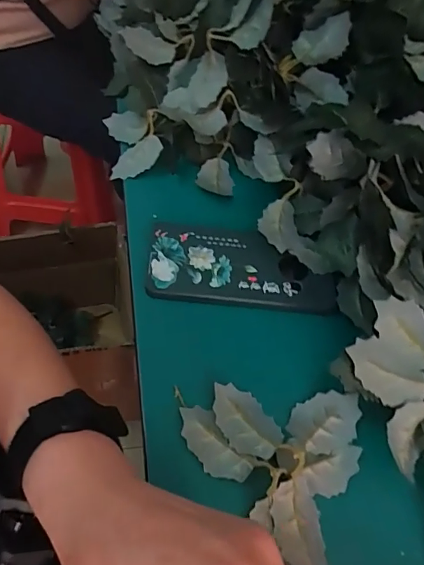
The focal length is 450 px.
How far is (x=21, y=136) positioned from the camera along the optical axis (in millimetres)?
1441

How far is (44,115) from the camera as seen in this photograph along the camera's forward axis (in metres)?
0.89

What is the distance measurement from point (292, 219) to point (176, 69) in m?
0.21

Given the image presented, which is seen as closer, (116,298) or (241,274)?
(241,274)

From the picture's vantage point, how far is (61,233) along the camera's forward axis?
0.88m

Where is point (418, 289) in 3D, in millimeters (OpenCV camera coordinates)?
(154, 5, 350)

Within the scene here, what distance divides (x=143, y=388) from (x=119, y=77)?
1.204 ft

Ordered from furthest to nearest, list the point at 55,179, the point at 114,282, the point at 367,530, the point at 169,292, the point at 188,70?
the point at 55,179 > the point at 114,282 > the point at 188,70 > the point at 169,292 > the point at 367,530

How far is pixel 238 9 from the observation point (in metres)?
0.43

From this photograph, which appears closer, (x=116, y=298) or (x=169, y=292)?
(x=169, y=292)

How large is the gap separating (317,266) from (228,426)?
0.16 m

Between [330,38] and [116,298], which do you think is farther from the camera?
[116,298]

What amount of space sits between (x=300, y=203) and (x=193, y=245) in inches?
4.48

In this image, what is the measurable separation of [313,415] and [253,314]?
3.78 inches

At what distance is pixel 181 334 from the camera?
1.318ft

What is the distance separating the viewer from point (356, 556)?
1.013ft

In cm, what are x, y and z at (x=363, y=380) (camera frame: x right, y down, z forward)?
(9.9, 6.5, 30.7)

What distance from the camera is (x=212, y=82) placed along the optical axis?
17.40 inches

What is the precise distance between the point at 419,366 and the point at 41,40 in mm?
871

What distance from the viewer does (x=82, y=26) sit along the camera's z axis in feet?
2.74

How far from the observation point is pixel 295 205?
433 mm

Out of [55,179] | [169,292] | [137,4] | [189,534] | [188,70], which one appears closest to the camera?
[189,534]

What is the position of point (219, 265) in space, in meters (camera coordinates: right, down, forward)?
(0.005, -0.015, 0.392)
